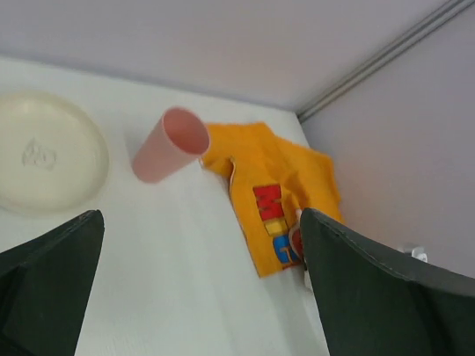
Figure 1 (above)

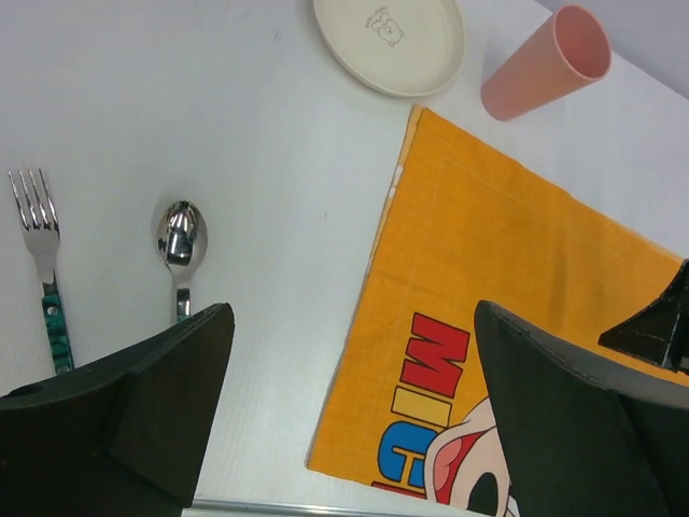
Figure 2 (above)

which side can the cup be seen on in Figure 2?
Right
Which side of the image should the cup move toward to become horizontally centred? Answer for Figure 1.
Right
